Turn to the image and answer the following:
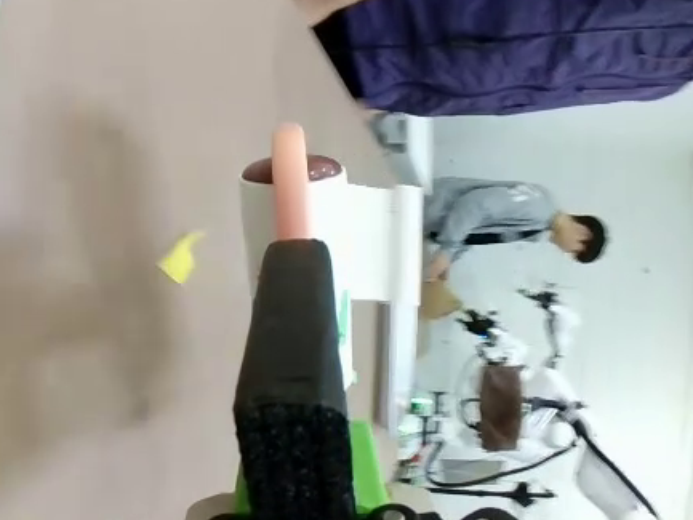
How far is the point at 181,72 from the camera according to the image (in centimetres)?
28.1

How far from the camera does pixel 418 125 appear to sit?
64.51 inches

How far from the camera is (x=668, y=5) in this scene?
1.984ft

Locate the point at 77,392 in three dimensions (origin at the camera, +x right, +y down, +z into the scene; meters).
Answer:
(-0.103, 0.050, 0.202)

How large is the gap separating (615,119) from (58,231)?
4.516 m

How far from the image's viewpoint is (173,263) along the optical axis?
0.279 m

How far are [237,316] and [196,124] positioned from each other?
0.410 ft

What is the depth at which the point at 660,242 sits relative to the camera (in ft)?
12.758

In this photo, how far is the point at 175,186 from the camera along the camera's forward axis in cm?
28.0

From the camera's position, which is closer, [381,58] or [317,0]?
[317,0]

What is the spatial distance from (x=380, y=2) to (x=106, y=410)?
0.612m

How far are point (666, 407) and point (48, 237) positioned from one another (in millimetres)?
4471

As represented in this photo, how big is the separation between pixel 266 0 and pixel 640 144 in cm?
431.1

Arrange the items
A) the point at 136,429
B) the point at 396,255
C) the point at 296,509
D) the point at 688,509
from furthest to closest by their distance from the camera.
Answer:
the point at 688,509 → the point at 396,255 → the point at 136,429 → the point at 296,509

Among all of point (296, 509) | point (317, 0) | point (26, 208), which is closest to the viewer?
point (296, 509)

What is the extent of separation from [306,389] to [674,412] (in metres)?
4.499

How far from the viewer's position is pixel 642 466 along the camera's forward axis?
376.7 centimetres

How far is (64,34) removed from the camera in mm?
190

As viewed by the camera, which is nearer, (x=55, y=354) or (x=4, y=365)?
(x=4, y=365)

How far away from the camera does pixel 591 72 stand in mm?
706

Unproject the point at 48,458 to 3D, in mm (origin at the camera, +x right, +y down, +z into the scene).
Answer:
(-108, 71, 182)

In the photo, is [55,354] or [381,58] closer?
[55,354]

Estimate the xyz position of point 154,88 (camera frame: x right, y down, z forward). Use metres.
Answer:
(-0.089, -0.082, 0.256)
